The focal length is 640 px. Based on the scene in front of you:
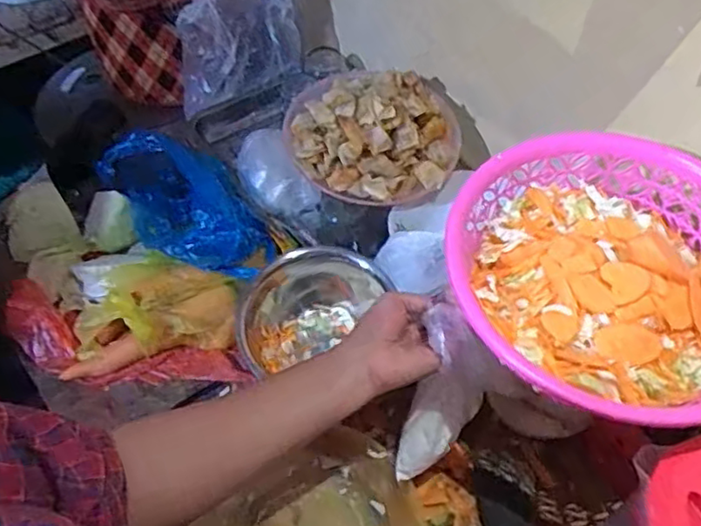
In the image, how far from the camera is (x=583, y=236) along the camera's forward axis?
1.802 feet

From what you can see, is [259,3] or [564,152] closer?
[564,152]

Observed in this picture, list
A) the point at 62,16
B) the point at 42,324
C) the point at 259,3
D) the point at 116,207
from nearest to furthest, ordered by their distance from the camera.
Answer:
the point at 42,324 → the point at 116,207 → the point at 259,3 → the point at 62,16

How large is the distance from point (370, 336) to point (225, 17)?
62.9 cm

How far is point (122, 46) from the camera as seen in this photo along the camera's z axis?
3.387ft

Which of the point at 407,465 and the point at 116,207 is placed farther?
the point at 116,207

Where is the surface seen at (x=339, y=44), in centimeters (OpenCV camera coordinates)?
(-1.8, -35.1, 103.0)

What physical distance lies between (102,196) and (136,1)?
322mm

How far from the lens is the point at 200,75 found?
987 millimetres

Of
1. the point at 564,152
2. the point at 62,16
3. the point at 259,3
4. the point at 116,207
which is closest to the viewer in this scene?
the point at 564,152

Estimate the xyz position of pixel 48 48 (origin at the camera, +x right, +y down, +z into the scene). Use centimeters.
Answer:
(-65.0, -46.1, 137.5)

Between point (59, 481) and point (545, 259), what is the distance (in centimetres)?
39.1

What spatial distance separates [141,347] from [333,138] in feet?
1.099

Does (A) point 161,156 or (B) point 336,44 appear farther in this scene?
(B) point 336,44

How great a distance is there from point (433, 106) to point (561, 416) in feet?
1.280

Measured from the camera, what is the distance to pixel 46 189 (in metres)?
0.884

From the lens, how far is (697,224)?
0.561 m

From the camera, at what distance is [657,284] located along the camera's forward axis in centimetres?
51.4

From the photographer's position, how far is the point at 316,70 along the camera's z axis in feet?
3.168

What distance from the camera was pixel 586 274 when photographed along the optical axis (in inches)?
20.56

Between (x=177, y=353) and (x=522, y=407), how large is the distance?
0.393 m

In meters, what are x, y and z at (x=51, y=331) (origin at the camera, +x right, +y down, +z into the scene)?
(-0.357, 0.082, 0.764)

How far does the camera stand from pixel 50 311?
78.0 centimetres
